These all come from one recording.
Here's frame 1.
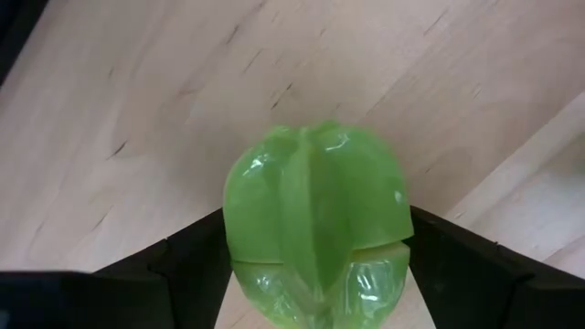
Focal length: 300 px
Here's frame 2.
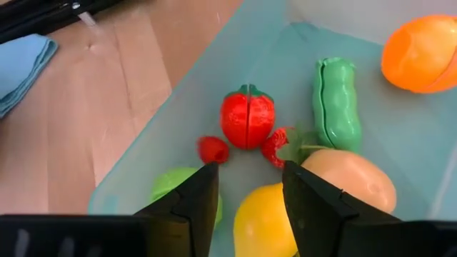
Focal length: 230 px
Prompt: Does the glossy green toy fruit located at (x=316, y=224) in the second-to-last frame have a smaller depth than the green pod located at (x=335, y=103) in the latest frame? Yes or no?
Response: Yes

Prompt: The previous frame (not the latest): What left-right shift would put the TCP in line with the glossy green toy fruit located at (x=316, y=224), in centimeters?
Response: 0.5 to the left

